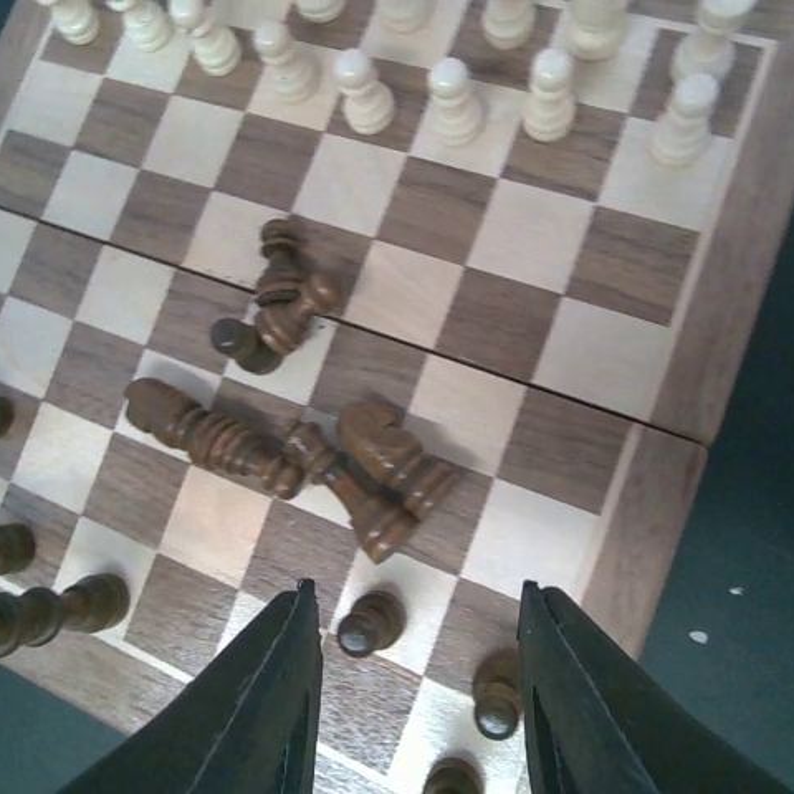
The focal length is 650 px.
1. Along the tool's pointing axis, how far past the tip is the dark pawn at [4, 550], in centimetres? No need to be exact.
9
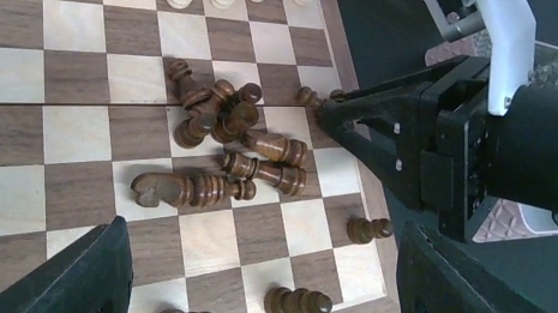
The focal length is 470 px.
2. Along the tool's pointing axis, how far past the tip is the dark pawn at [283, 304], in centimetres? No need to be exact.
9
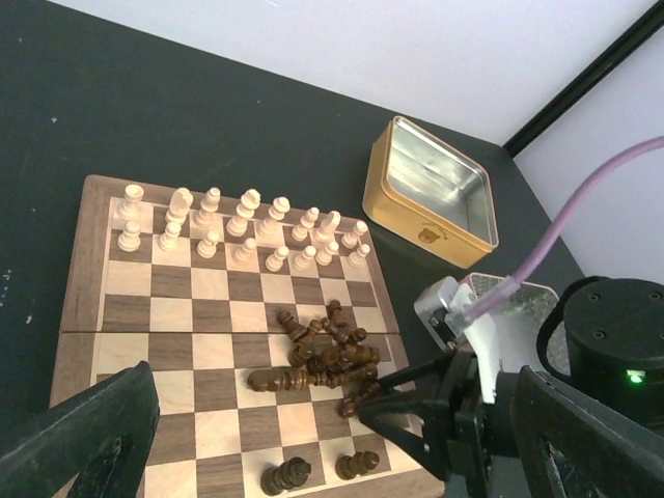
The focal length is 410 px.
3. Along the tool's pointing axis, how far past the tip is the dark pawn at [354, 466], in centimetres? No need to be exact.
12
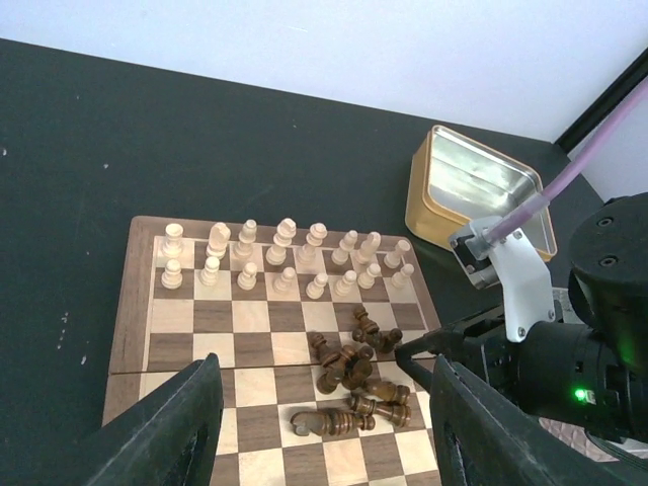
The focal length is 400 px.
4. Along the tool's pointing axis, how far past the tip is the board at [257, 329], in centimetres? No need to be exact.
19
